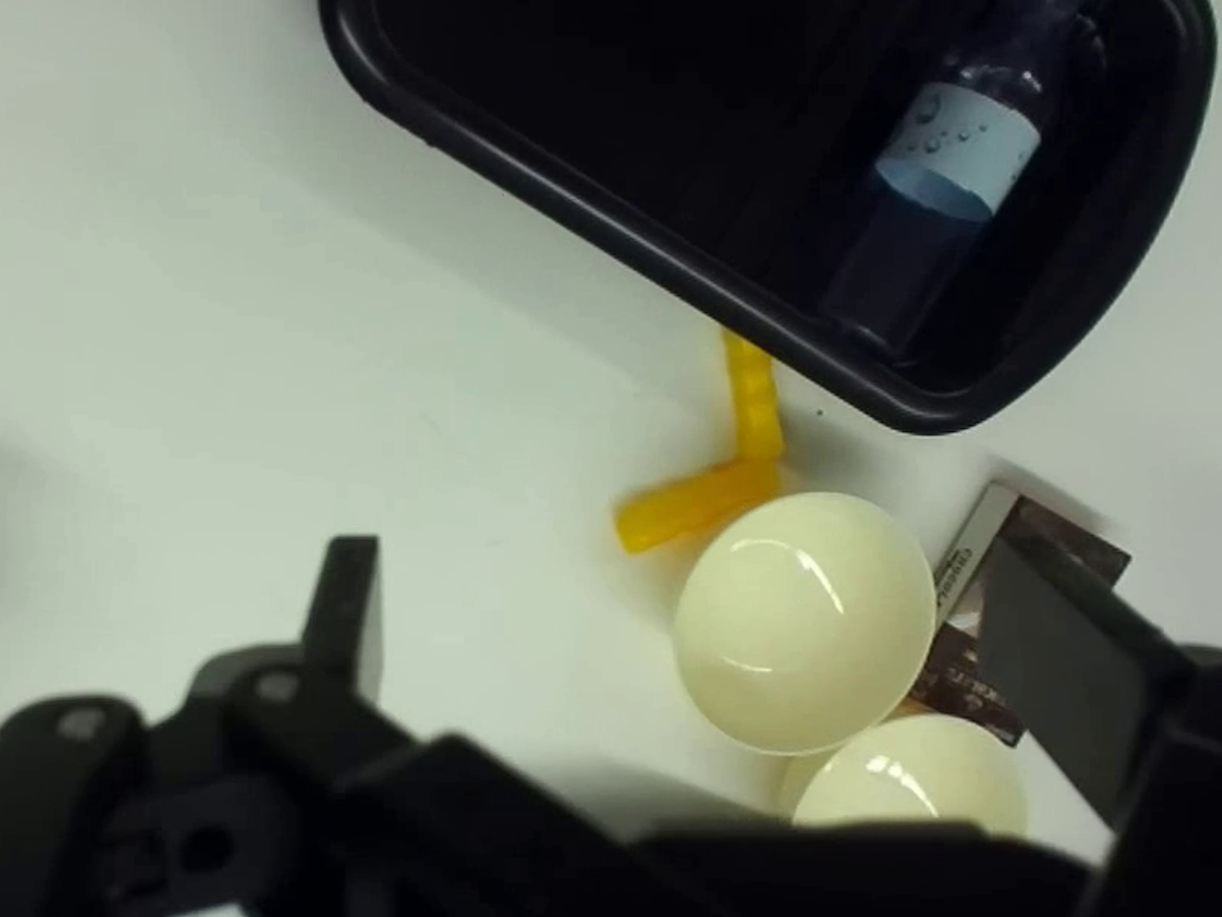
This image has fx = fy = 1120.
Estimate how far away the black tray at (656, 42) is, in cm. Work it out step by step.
True size ≈ 21.5 cm
Edge pixels: (452, 155), (1190, 155)
Apparent size = 1190 − 452 = 738 px
Distance from the camera = focal length × true size ÷ apparent size = 1120 × 21.5 ÷ 738 = 32.6 cm
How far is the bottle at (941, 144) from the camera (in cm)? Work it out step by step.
True size ≈ 3.4 cm
Edge pixels: (903, 121), (1009, 187)
Apparent size = √((1009 − 903)² + (187 − 121)²) = 125 px
Distance from the camera = focal length × true size ÷ apparent size = 1120 × 3.4 ÷ 125 = 30.5 cm
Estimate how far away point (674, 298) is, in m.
0.340
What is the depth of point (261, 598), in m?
0.340
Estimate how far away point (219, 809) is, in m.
0.114
